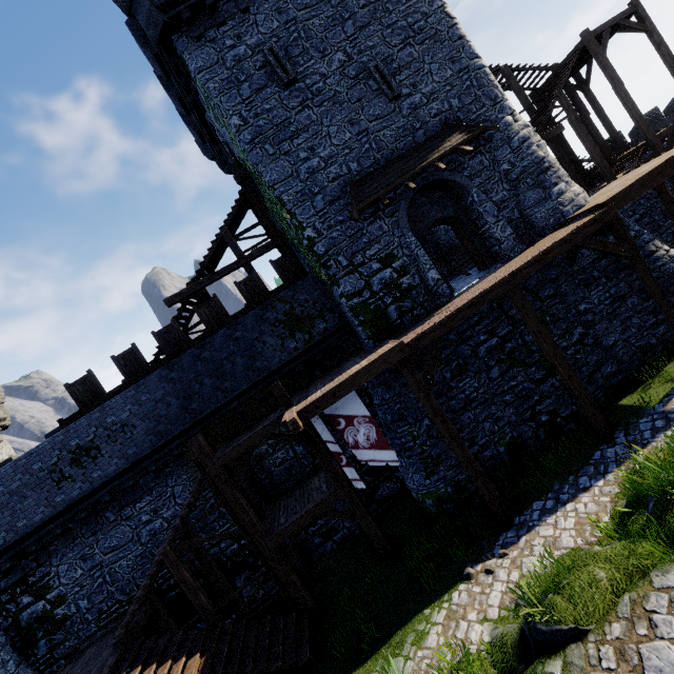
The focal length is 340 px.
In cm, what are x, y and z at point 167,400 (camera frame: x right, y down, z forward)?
(-679, 256, 1354)

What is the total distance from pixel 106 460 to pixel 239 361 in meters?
6.25

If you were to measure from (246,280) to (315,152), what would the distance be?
19.9 feet

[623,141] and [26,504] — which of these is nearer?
[26,504]

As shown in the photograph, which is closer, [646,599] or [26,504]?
[646,599]

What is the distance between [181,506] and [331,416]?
8678 mm

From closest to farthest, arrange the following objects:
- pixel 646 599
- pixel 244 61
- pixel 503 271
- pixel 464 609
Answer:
pixel 646 599 → pixel 464 609 → pixel 503 271 → pixel 244 61

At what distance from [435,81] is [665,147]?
12.2m

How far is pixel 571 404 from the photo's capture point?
11844mm

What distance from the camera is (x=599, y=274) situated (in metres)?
12.5

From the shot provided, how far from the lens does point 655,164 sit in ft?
36.4

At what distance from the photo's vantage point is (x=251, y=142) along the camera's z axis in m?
12.5

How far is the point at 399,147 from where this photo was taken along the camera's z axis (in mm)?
12852

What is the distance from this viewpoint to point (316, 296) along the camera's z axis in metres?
14.6

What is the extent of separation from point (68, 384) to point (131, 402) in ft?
10.1

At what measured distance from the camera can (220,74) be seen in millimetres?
12492

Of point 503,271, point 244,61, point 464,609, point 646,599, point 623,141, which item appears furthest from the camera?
point 623,141

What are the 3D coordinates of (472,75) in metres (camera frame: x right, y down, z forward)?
(5.25, -10.16, 13.08)

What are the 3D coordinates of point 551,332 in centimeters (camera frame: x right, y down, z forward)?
(788, -17, 1239)

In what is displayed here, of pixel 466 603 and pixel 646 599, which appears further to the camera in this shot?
pixel 466 603

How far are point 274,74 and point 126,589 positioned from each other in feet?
67.9

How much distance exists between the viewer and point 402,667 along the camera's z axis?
7.66 metres

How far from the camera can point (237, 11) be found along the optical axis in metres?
12.6
